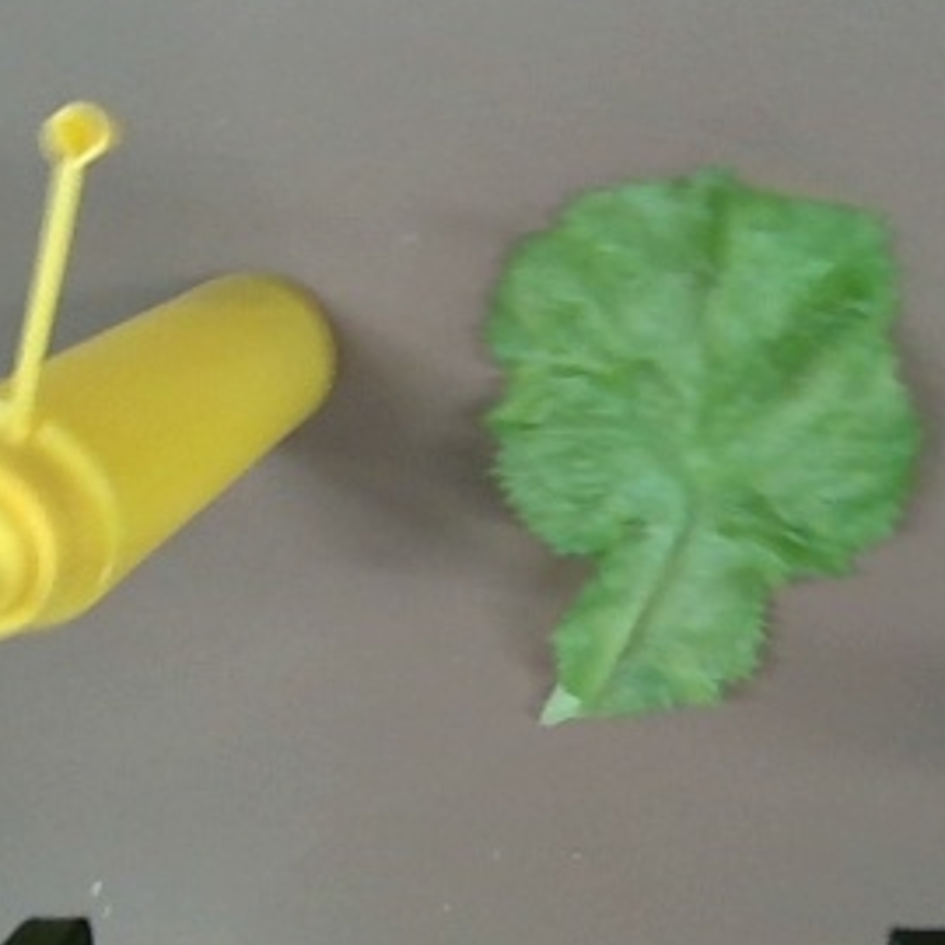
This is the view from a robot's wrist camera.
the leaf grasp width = 111 mm
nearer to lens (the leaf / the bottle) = The bottle
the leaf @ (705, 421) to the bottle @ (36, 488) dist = 178 mm
